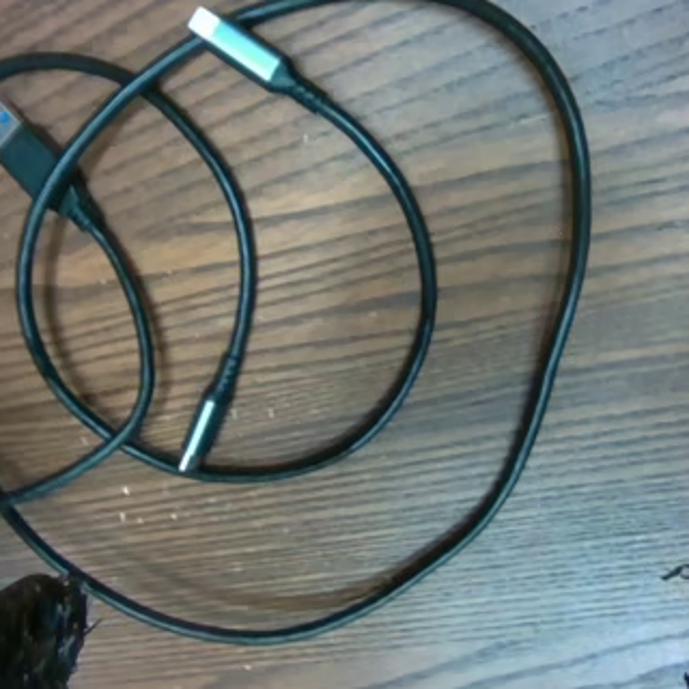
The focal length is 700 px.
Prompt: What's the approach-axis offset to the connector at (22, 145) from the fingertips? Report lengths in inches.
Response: ~6.0 in.

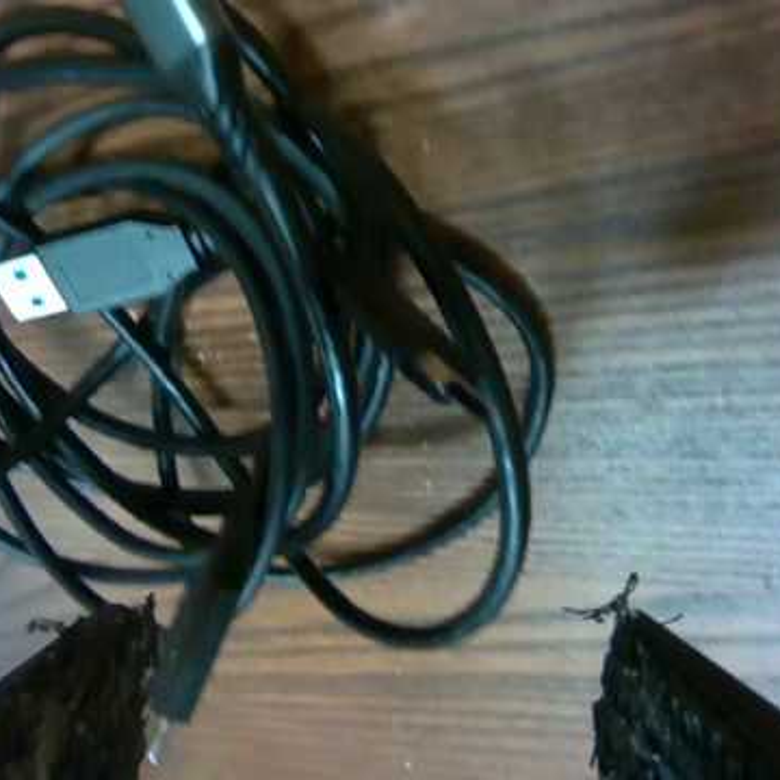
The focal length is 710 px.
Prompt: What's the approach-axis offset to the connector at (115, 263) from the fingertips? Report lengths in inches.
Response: ~2.1 in.

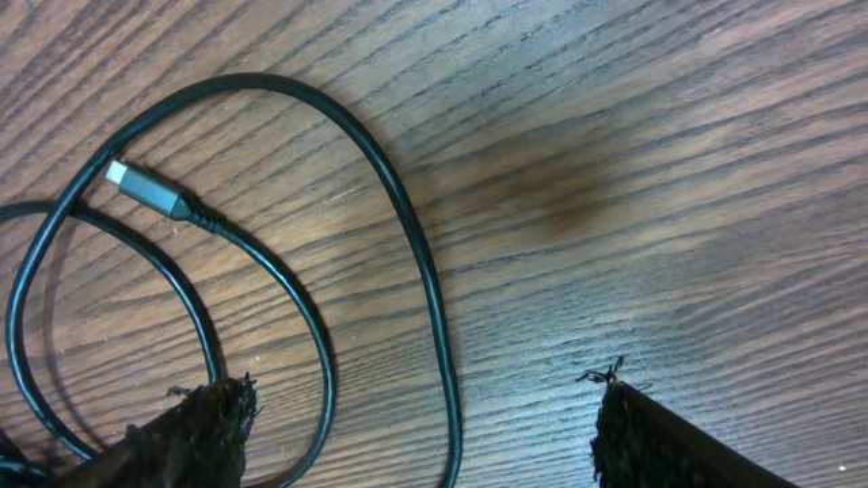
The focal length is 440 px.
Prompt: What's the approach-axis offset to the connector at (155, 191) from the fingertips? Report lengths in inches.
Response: ~2.8 in.

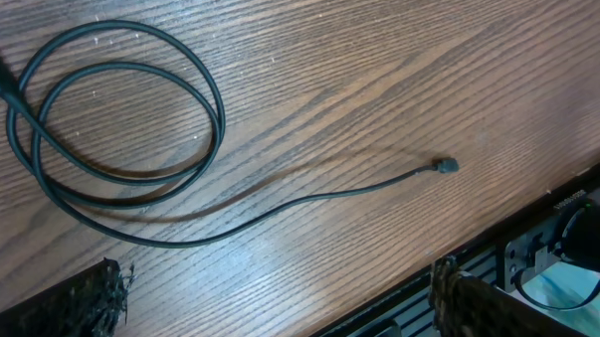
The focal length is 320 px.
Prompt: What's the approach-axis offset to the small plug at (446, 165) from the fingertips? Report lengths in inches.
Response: ~7.0 in.

